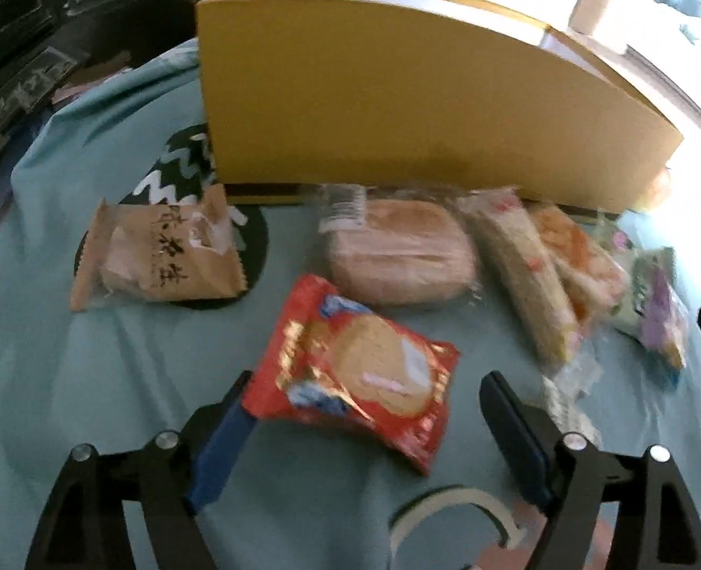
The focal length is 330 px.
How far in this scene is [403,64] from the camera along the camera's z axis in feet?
0.385

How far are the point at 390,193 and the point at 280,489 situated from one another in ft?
0.483

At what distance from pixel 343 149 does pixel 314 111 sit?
2.7cm

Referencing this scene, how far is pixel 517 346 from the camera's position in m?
0.161

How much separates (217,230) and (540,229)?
18.0 centimetres

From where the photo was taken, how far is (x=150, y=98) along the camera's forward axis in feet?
0.742

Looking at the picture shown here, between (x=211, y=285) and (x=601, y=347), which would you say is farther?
(x=601, y=347)

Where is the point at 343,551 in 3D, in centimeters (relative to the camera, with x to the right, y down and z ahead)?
(-0.5, 10.8, 10.2)

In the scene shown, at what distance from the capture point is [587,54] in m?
0.205

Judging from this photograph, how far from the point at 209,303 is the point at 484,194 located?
0.497 ft

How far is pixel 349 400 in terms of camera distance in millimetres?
103

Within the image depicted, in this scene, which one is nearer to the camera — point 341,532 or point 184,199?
point 341,532

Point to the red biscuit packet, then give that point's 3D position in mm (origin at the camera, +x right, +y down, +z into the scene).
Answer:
(353, 369), at (1, 28, 108)

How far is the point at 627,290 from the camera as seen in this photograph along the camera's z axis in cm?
17.8

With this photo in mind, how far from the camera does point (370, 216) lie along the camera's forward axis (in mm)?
147

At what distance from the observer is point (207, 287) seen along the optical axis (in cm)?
14.1

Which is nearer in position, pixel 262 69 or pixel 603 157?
pixel 262 69

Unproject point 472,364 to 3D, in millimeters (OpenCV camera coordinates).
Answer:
(61, 40, 153)
